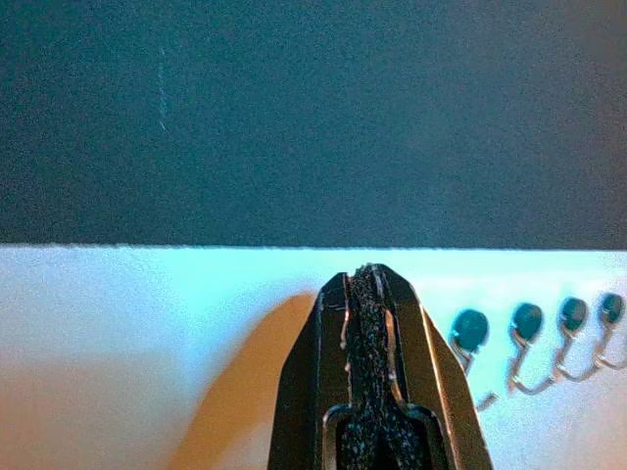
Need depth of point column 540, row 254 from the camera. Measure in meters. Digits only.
0.184
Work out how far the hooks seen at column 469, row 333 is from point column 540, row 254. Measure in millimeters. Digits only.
55
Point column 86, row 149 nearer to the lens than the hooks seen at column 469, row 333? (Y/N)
Y
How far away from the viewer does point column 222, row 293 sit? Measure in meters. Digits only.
0.114
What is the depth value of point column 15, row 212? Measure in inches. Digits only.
3.7
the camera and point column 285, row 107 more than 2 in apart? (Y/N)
Y
